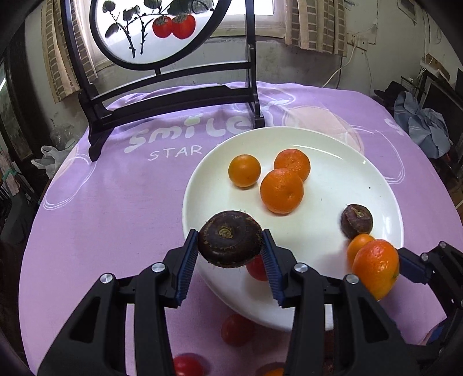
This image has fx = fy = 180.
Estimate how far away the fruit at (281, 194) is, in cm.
18.0
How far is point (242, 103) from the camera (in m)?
0.351
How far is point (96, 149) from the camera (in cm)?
29.6
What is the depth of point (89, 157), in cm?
29.8
